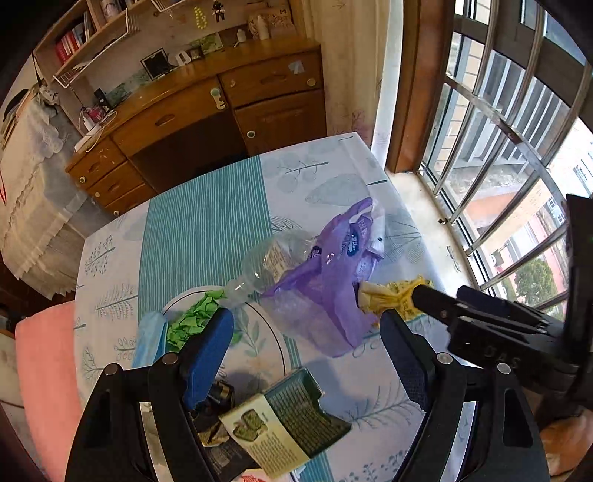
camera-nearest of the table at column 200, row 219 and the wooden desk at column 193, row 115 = table
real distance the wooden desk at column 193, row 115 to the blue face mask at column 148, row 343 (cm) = 76.7
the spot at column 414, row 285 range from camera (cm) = 19.9
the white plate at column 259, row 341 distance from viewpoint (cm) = 23.5
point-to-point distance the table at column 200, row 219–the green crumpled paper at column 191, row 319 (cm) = 16.5
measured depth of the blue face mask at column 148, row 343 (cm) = 21.3
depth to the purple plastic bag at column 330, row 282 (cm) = 16.9
